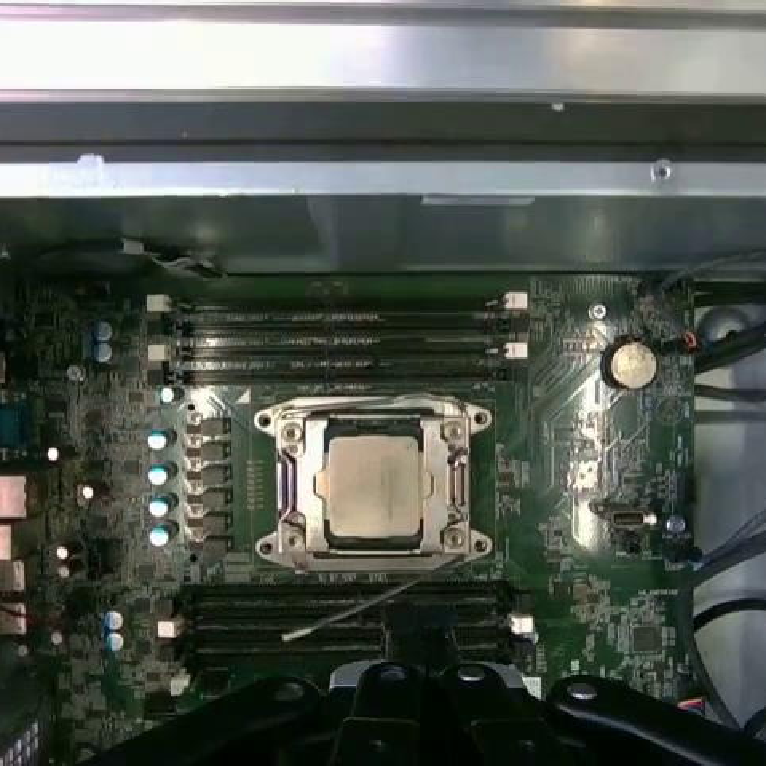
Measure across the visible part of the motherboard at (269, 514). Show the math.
True size ≈ 28.6 cm
Endpoints: (16, 524), (692, 500)
Size in pixels = √((692 − 16)² + (524 − 500)²) = 676 px
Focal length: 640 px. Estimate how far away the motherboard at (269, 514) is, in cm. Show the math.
Distance from the camera = focal length × true size / size in pixels = 640 × 28.6 / 676 = 27.1 cm
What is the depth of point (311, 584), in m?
0.276
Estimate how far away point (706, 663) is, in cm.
29.5
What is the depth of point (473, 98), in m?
0.127
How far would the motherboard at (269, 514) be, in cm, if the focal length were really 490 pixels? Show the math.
Distance from the camera = focal length × true size / size in pixels = 490 × 28.6 / 676 = 20.7 cm
